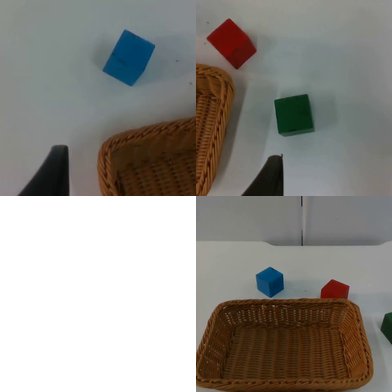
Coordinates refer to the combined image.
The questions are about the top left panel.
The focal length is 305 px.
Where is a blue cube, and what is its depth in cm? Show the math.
Location: (128, 57)
Endpoints: (118, 79), (140, 37)
Apparent size = sqrt((140 - 118)^2 + (79 - 37)^2) = 47 px
Physical size ≈ 6.7 cm
Distance from the camera = focal length * physical size / apparent size = 305 * 6.7 / 47 = 43.5 cm
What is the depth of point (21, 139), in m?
0.388
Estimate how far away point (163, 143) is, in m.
0.372
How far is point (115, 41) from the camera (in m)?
0.479
